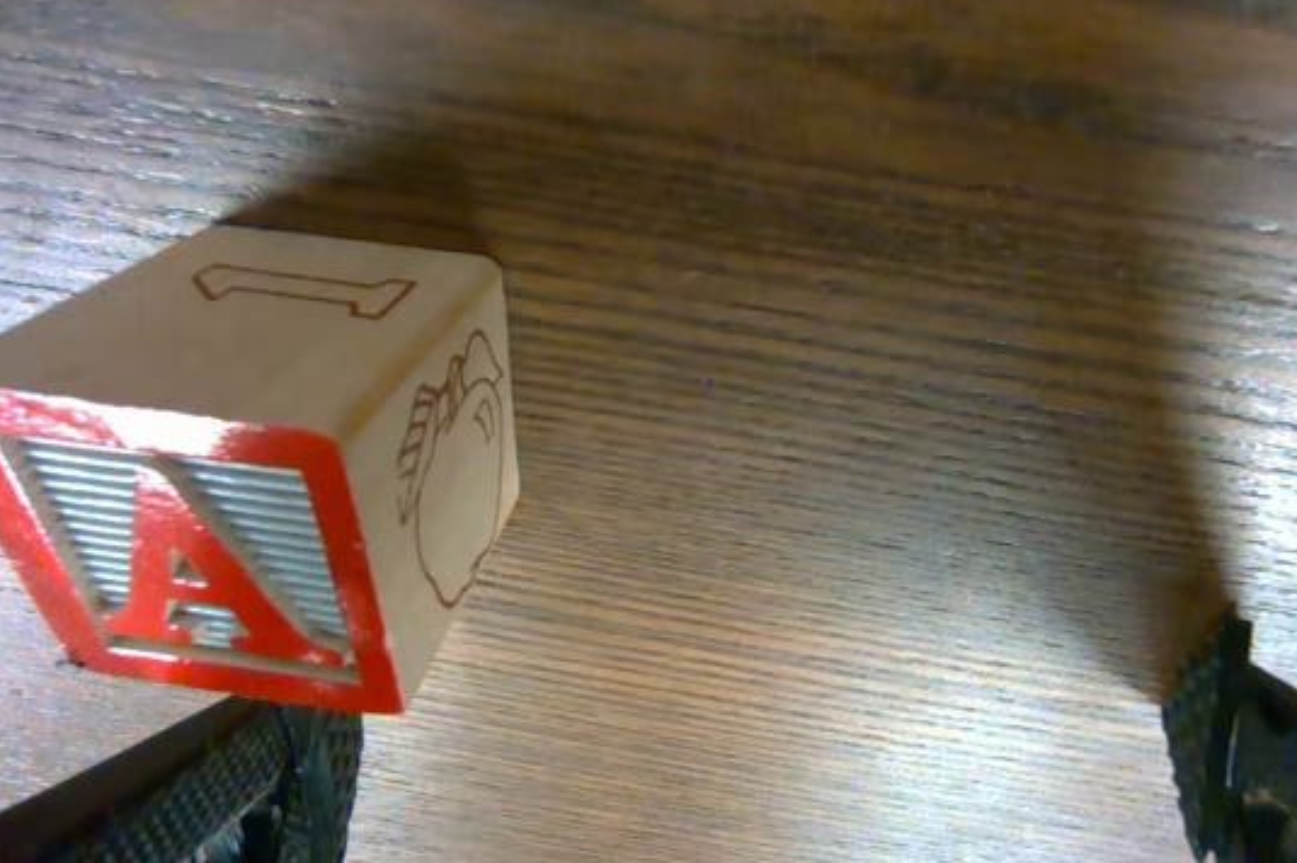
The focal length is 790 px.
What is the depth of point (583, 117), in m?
0.067
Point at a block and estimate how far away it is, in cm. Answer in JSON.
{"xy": [241, 461], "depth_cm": 5.3}
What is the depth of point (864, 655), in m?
0.100
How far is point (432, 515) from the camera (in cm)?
6.6
